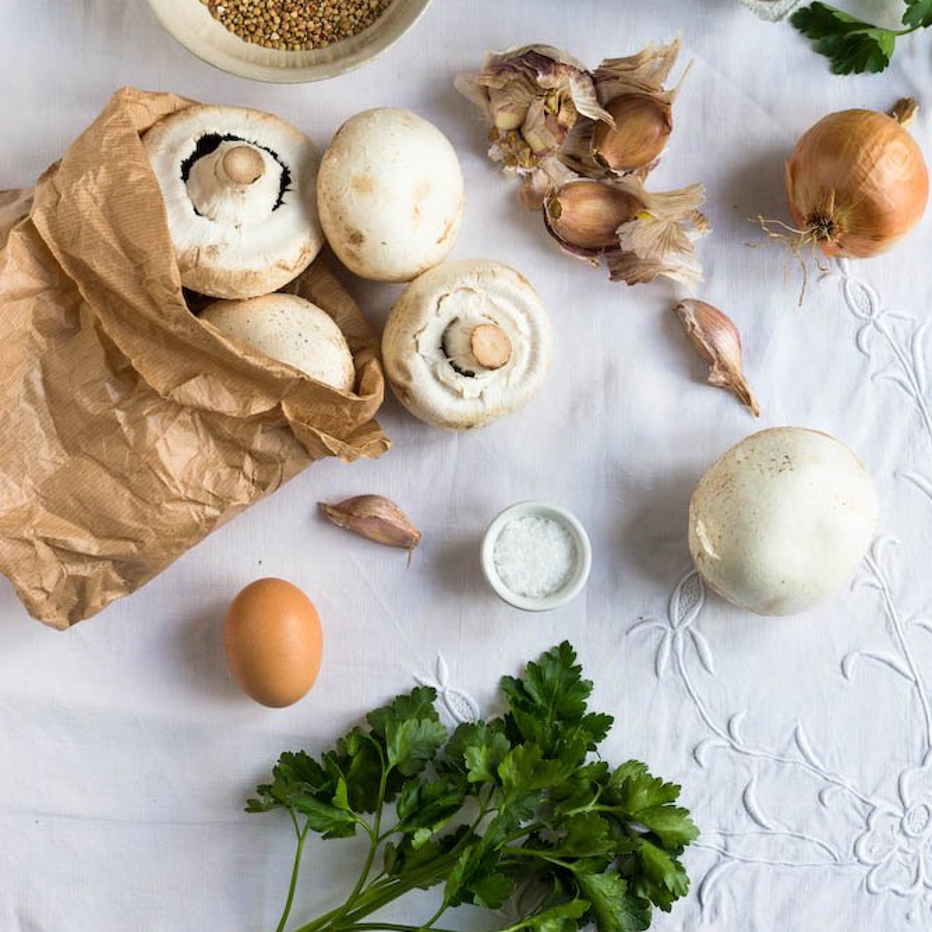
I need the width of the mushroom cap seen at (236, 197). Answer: 83 millimeters
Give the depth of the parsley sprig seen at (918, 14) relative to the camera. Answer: 938 millimeters
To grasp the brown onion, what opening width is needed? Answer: 63 millimeters
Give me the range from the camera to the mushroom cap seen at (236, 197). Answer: 878 millimeters
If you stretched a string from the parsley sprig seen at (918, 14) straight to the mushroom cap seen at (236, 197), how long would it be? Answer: 312 millimeters
